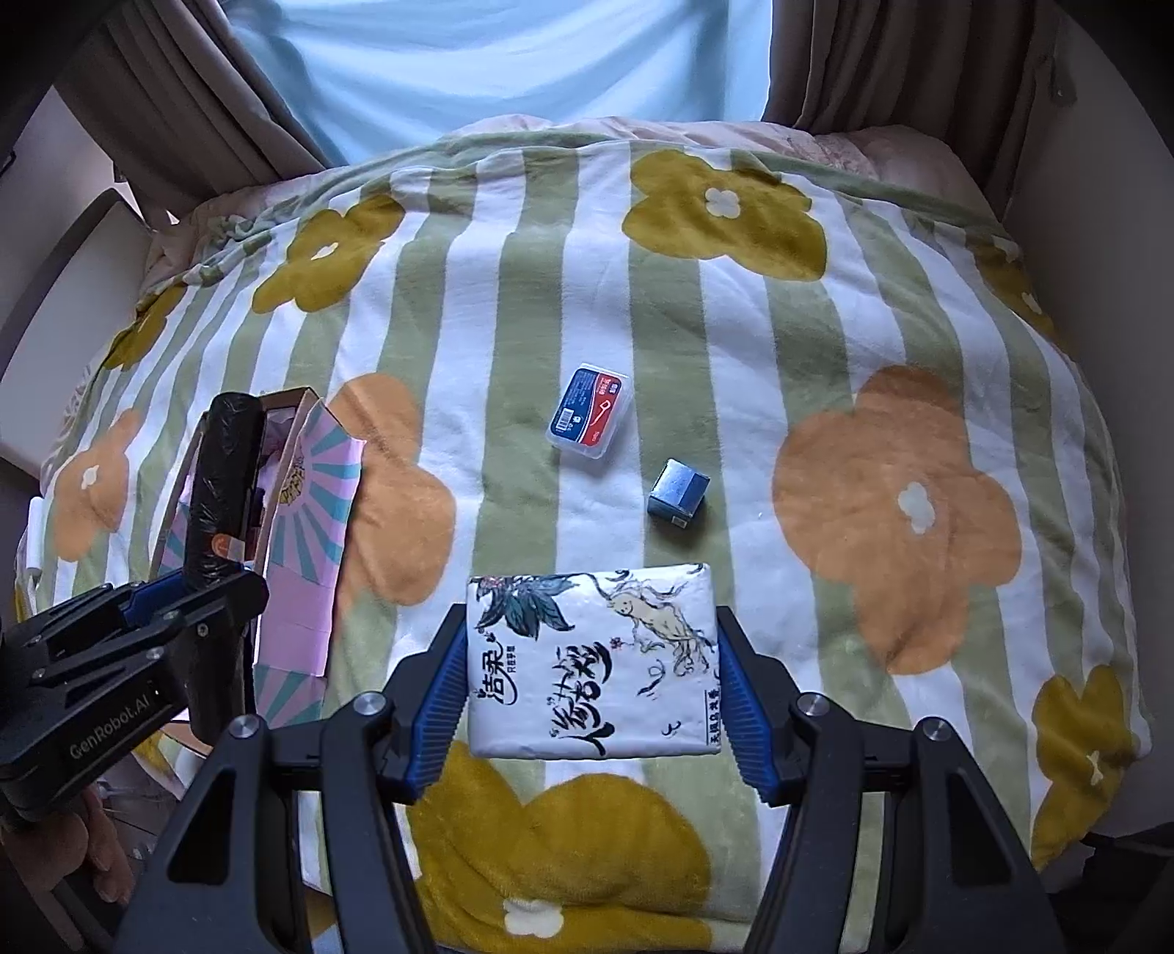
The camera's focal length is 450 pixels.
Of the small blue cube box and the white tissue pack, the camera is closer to the white tissue pack.
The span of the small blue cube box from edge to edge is 0.039 m.
